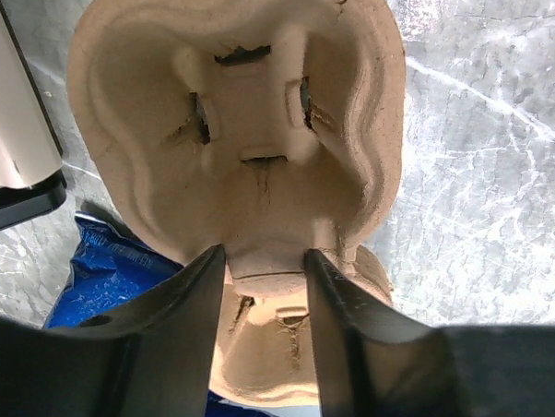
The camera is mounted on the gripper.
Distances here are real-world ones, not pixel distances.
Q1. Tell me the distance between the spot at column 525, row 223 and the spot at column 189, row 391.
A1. 21.1 cm.

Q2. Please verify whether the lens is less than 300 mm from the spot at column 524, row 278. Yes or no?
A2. Yes.

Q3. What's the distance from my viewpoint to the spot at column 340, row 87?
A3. 11.9 cm.

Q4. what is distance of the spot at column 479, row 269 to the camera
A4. 23.3 cm.

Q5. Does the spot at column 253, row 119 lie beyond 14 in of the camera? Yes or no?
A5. No.

